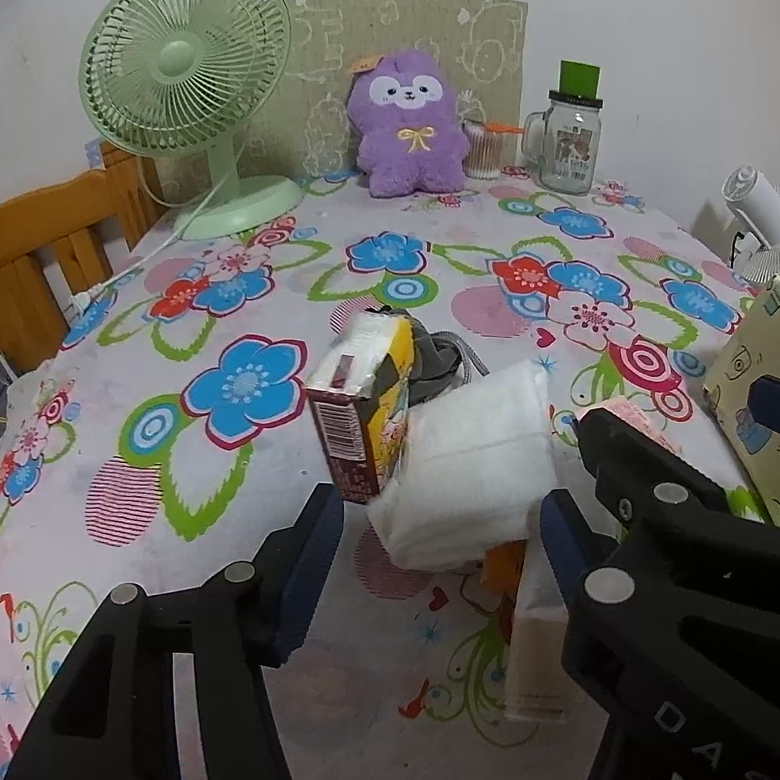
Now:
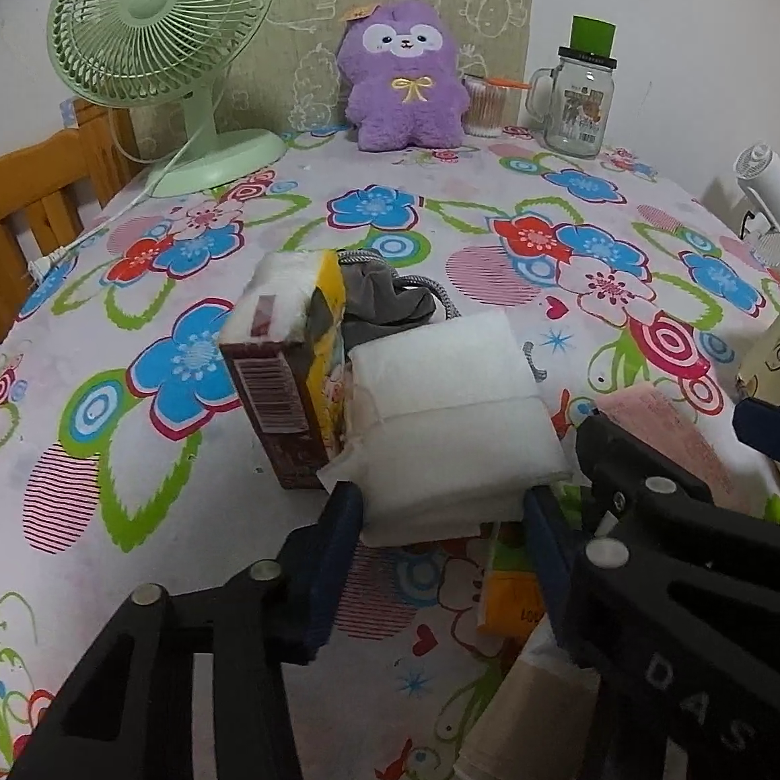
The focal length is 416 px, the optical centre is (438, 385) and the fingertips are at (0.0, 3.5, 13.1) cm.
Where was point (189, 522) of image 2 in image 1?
[244, 516]
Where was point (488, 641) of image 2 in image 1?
[489, 599]
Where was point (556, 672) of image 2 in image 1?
[552, 619]
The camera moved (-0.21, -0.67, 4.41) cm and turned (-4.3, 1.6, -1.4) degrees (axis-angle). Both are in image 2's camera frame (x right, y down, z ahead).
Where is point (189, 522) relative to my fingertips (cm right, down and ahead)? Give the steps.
In image 1: (244, 516)
Lens distortion: too large to triangulate
Estimated depth: about 13.3 cm
Right of the camera: about -9.6 cm
Down from the camera: about 5.3 cm
From the fingertips = (right, down, depth) - fingertips = (-9.6, 5.3, 13.3) - (0.0, 3.5, 13.1) = (-9.6, 1.8, 0.2) cm
Between the fingers? no
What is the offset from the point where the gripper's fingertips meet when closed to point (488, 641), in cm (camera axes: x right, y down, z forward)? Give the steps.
In image 1: (489, 599)
Lens distortion: too large to triangulate
Estimated depth: about 11.6 cm
Right of the camera: about 1.6 cm
Down from the camera: about 8.3 cm
From the fingertips = (right, down, depth) - fingertips = (1.6, 8.3, 11.6) - (0.0, 3.5, 13.1) = (1.6, 4.8, -1.5) cm
Between the fingers? no
